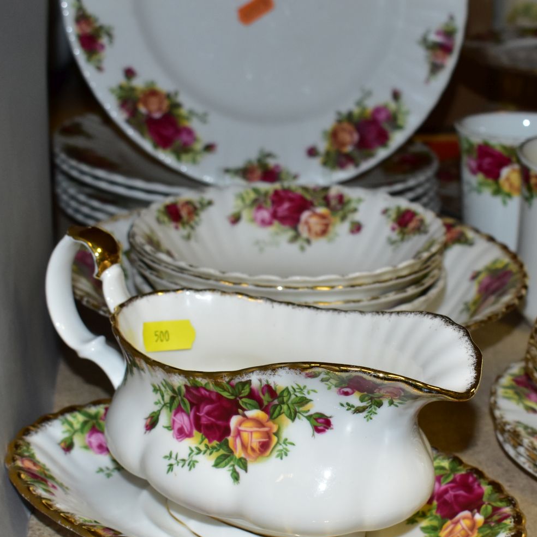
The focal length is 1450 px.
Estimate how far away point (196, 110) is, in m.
0.921
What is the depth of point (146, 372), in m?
0.622
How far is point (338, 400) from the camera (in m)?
0.604
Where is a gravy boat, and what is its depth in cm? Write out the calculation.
Position in the image: (267, 400)
Opposite edges: (60, 336), (429, 448)
Size in pixels = sqrt((429 - 60)^2 + (448 - 336)^2) = 386 px
Actual size: about 16.4 cm
Depth = focal length * actual size / size in pixels = 1450 * 16.4 / 386 = 61.6 cm
